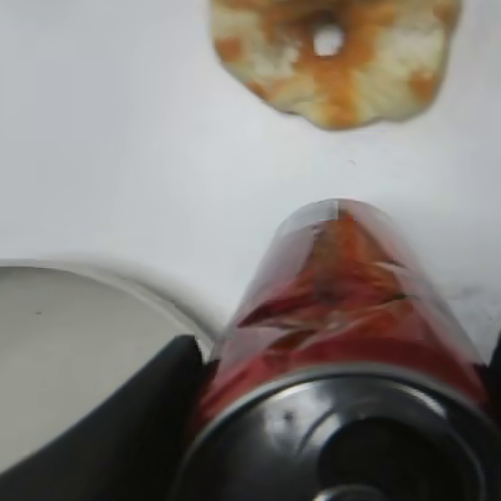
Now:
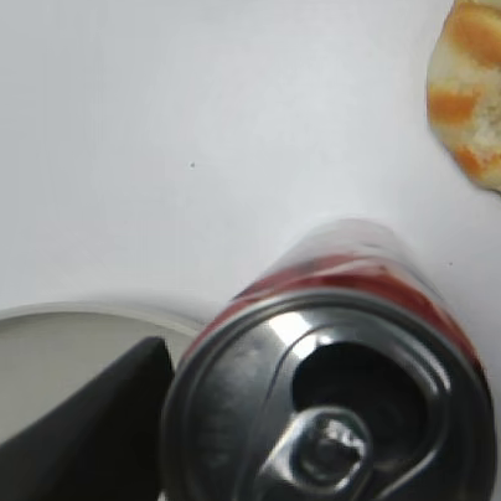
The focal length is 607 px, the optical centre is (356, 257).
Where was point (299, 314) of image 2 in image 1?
moved
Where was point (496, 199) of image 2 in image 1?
[301, 119]
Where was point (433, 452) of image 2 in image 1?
moved
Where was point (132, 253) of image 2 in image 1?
[22, 227]
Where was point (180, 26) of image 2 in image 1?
[17, 36]
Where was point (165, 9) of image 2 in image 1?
[3, 25]
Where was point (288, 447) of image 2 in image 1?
moved
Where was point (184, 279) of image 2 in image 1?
[68, 239]
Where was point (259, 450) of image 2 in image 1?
moved
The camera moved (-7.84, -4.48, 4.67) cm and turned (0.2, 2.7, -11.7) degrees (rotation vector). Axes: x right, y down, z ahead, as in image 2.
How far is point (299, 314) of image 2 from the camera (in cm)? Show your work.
Match in image 1: it moved, so can't triangulate
Depth ≈ 9.1 cm
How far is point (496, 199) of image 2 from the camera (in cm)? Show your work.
Match in image 1: (301, 119)
Lens distortion: small
Without the rotation = (301, 119) rotated by (-0.2, -2.7, 11.7) degrees = (301, 109)
Disparity in x = 301 - 496 = -195 px
Pixels from centre = 301 - 356 = -55 px
Depth = (focal length * move right - pixels from centre * move ahead) / disparity = (607 * (-7.84) - (-55) * 4.67) / (-195) = (-4758.88 - (-256.85)) / (-195) = -4502.03 / (-195) = 23.1 cm
